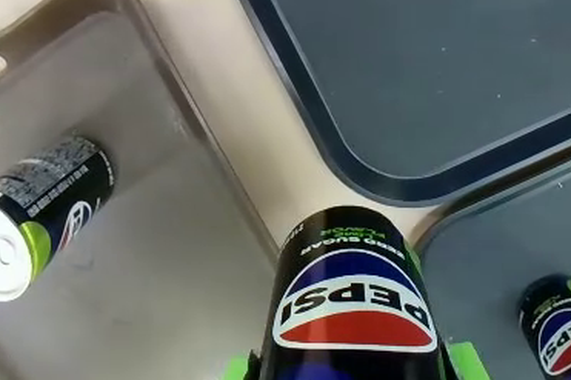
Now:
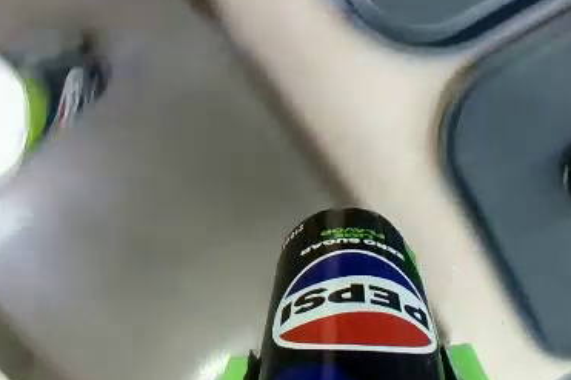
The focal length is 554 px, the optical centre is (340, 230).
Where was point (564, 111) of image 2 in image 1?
[529, 256]
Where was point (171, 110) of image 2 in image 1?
[166, 217]
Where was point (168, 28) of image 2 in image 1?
[168, 147]
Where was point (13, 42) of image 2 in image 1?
[30, 142]
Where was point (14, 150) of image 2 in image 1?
[18, 278]
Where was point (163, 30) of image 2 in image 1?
[164, 147]
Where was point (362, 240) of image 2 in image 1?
on the gripper
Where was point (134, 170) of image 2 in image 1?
[131, 261]
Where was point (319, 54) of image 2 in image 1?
[302, 186]
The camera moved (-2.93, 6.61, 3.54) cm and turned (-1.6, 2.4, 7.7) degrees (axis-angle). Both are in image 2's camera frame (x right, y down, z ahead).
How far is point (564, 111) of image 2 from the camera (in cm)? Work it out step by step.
In image 1: (529, 256)
Lens distortion: too large to triangulate
Depth by eye ~ 32.8 cm
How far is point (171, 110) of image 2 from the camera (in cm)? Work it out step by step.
In image 1: (166, 217)
Lens distortion: too large to triangulate
Depth by eye ~ 30.0 cm
